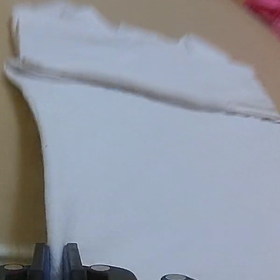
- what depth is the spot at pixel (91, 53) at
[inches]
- 19 inches
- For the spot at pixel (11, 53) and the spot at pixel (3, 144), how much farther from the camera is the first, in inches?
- 4 inches
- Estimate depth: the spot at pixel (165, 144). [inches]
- 15 inches
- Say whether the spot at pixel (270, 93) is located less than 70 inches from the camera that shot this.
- yes
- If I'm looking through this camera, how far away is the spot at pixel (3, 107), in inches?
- 14 inches
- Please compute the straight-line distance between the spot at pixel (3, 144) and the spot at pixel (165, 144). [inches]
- 7 inches
